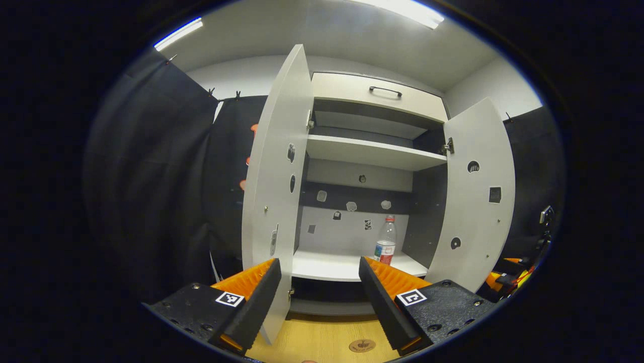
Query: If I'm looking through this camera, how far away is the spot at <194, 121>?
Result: 63.2 cm
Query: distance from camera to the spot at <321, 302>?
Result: 44.5 cm
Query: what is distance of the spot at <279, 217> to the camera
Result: 26.6 cm
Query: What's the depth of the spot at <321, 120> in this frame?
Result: 65.0 cm
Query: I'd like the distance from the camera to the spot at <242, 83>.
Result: 92.4 cm
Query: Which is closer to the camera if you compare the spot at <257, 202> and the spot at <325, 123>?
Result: the spot at <257, 202>
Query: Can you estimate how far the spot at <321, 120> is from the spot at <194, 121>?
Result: 72.6 cm
